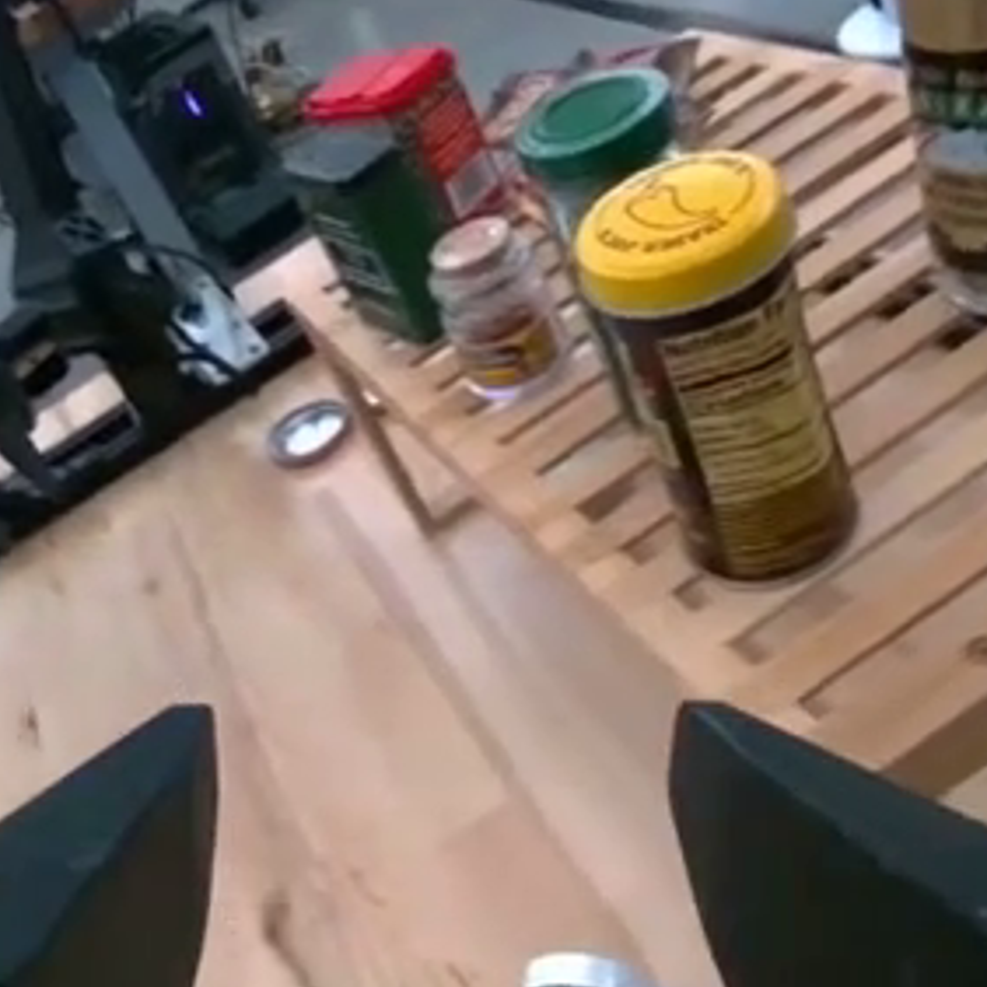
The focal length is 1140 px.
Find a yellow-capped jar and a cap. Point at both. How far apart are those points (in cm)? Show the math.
Yellow-capped jar: at (684, 236), depth ≈ 25.7 cm
Cap: at (600, 127), depth ≈ 31.1 cm
Gap across the image ≈ 4.6 cm
Depth gap = 31.1 - 25.7 = 5.4 cm
Distance = √(gap across the image² + depth gap²) = √(4.6² + 5.4²) = 7.1 cm
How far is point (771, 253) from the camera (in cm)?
25.6
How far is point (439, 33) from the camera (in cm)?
333.0
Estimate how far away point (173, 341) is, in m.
0.854
